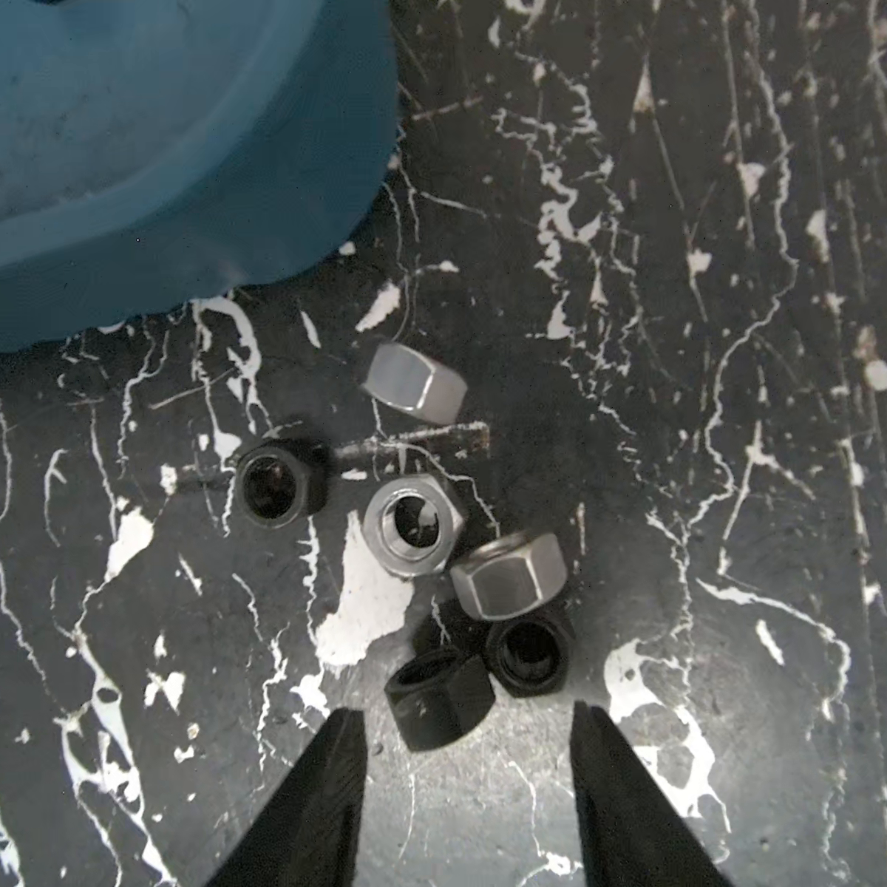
In the wrist camera view, aligning the jaws with the silver nut at pixel (418, 386) takes a move of 0.5 in to the left and 2.0 in up.
In the gripper's forward direction, the gap from the tips to the silver nut at pixel (418, 386) measures 1.6 in.
Aiming the tool tip at the shallow teal plastic storage box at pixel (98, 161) without moving forward requires 4.3 in to the left and 3.7 in up.
To be in line with the black nut at pixel (438, 688), the fingertips should slide 0.3 in to the left.
